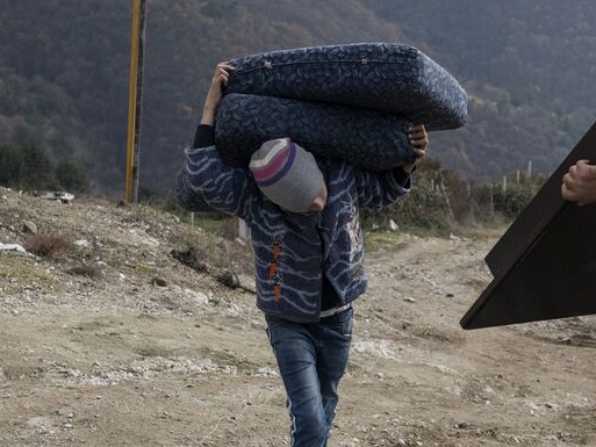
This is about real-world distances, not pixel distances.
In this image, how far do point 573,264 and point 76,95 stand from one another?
5731cm

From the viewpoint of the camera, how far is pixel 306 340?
3.71 m

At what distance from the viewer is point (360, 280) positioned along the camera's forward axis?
376 cm

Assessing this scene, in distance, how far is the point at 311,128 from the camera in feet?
11.6

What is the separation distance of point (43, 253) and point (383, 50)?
5.67 meters

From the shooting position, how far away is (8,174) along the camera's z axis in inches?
890

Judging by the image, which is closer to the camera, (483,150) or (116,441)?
(116,441)

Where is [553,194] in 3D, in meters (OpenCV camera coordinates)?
(0.72, -0.08, 3.41)

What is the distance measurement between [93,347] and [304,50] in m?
3.34

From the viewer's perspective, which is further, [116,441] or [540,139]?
[540,139]

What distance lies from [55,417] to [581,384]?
10.6ft

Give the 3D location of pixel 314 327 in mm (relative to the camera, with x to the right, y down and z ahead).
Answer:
(51, 319, 3751)

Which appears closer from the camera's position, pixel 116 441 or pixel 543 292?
pixel 543 292

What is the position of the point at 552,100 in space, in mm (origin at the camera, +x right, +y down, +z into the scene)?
(11241, -5437, 53277)

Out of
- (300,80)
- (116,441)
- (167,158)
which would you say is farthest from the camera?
(167,158)

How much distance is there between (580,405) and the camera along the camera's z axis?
6.53 m

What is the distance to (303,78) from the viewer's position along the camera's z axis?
11.7 ft

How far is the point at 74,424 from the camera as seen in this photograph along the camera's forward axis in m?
5.12

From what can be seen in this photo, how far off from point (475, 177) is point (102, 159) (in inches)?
1498

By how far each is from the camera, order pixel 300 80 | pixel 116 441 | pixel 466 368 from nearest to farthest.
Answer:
pixel 300 80 < pixel 116 441 < pixel 466 368

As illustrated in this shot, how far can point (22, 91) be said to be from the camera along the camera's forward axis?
59.4 m

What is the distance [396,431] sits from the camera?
5.47 metres

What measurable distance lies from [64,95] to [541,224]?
56.7 metres
